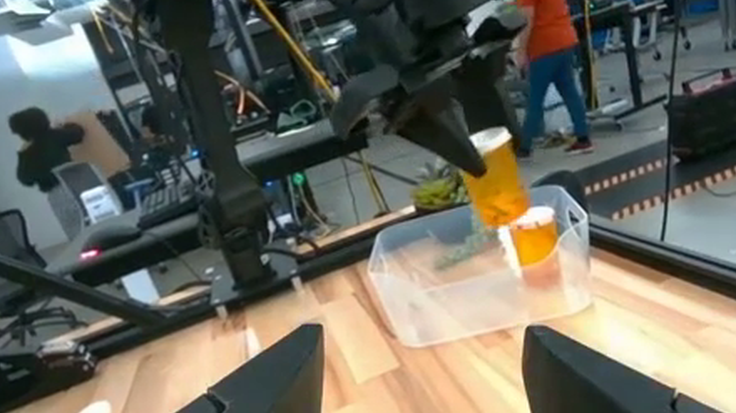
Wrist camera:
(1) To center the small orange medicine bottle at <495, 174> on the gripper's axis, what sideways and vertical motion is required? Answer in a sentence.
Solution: To line the gripper up with the small orange medicine bottle at <495, 174> in its own frame, it should move 7.7 cm to the right and 3.4 cm down.
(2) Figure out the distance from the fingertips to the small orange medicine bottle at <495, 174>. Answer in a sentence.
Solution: The small orange medicine bottle at <495, 174> is located 32.1 cm from the end effector's fingertips.
